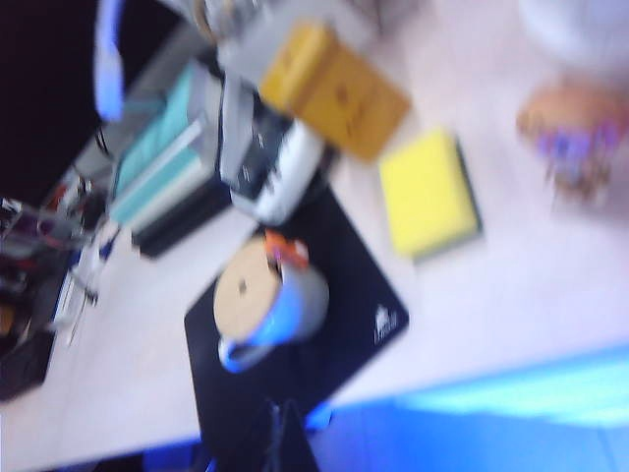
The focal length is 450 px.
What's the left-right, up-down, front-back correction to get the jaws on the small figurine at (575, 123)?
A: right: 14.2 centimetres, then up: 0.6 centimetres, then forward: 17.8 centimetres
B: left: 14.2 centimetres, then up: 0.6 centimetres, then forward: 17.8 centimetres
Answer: A
